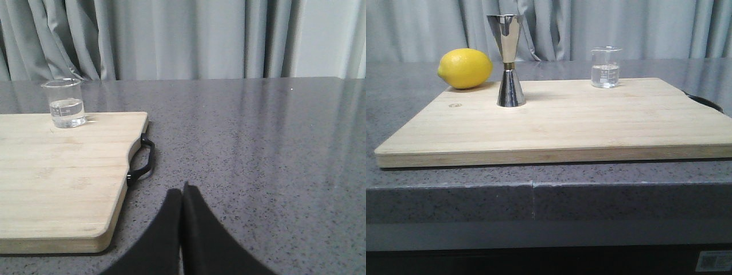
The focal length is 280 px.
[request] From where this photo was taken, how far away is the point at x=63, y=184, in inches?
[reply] Approximately 10.4in
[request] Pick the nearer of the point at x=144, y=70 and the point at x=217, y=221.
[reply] The point at x=217, y=221
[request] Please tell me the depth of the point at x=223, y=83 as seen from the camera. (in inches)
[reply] Approximately 27.8in
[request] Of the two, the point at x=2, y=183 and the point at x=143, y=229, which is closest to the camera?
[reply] The point at x=143, y=229
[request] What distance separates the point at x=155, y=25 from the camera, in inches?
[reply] Approximately 27.8in
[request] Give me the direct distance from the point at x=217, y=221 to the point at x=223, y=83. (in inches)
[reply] Approximately 25.3in
